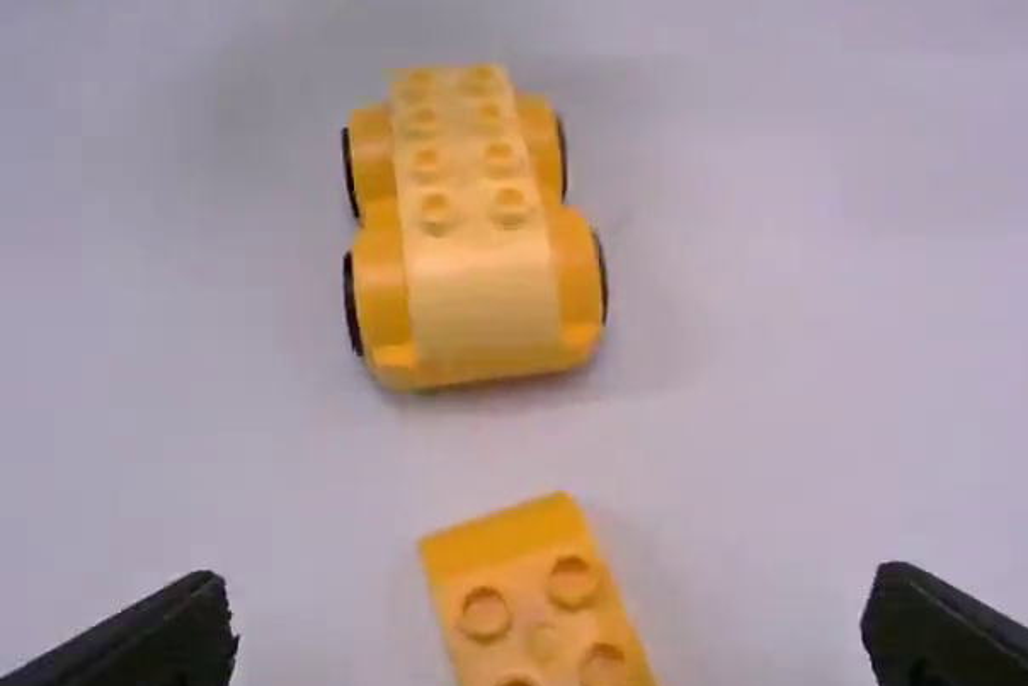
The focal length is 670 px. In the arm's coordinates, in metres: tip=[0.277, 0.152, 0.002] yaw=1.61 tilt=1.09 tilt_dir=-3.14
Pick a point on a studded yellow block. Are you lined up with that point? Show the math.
Studded yellow block: at (557, 685)
Going straight down, the gripper lands at: (542, 648)
Error right in the picture ≈ 0.003 m
Error up in the picture ≈ -0.006 m
Picture right, in the arm's axes = (cos(yaw), sin(yaw)) = (cos(1.61), sin(1.61)) = (-0.039, 0.999)
Picture up, in the arm's axes = (-sin(yaw), cos(yaw)) = (-0.999, -0.039)
Move = error right · picture right + error up · picture up = 0.003 · (-0.039, 0.999) + (-0.006) · (-0.999, -0.039) = (0.006, 0.003) m
Target = tip + move = (0.277, 0.152) + (0.006, 0.003) = (0.283, 0.155) m
Distance to move = √(0.006² + 0.003²) = 0.007 m
Lined up (within 0.02 m)? 0.007 < 0.02, so yes
